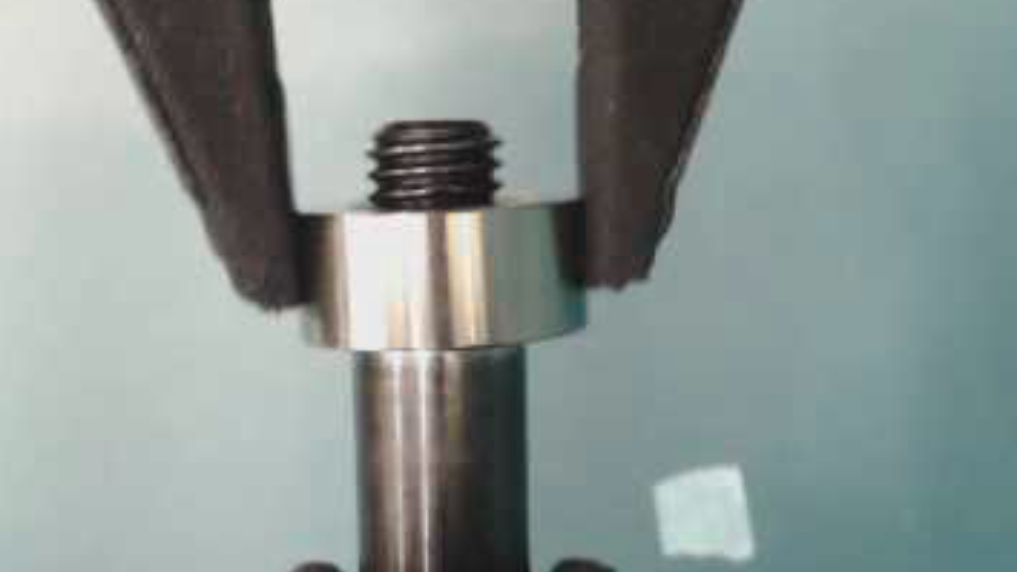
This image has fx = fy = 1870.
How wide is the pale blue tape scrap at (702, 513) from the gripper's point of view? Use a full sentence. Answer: The pale blue tape scrap at (702, 513) has a width of 1.2 centimetres.
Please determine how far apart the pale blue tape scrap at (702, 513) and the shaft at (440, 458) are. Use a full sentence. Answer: Going straight from the pale blue tape scrap at (702, 513) to the shaft at (440, 458) covers 9.1 centimetres.
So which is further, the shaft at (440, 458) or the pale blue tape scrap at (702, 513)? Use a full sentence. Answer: Checking the shaft at (440, 458) against the pale blue tape scrap at (702, 513), the farther from the camera turns out to be the pale blue tape scrap.
